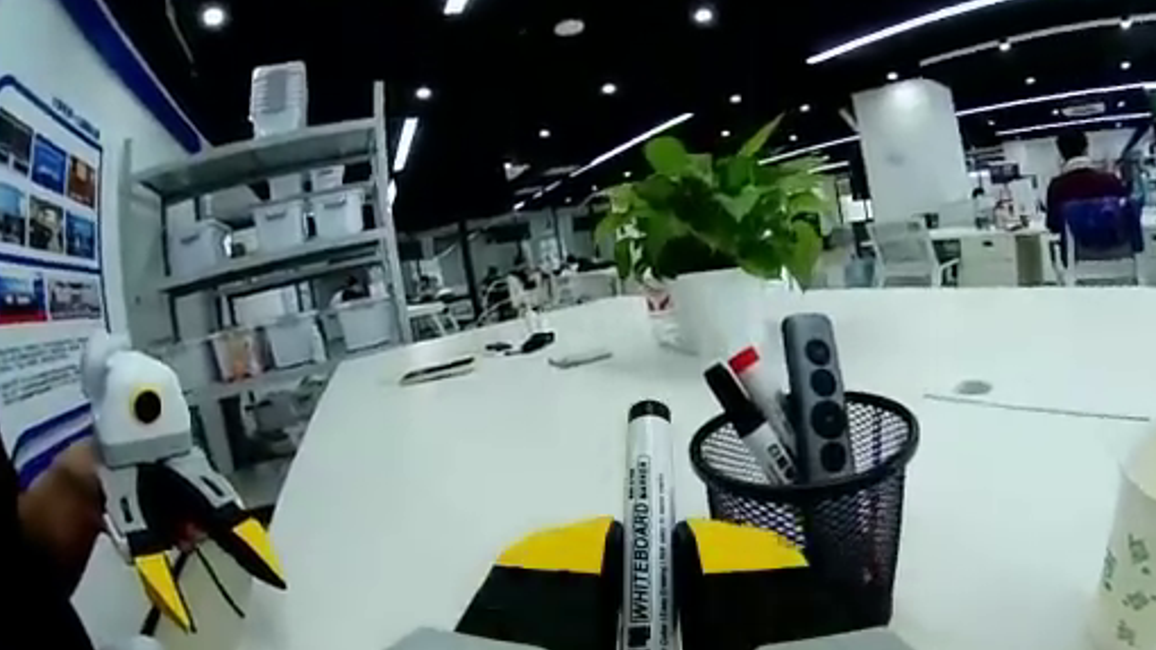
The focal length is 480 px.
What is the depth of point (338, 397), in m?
0.839
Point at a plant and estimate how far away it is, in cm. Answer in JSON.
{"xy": [710, 211], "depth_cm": 63.9}
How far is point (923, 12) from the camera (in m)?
2.815
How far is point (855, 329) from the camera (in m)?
0.707
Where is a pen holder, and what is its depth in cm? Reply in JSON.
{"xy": [846, 522], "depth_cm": 13.6}
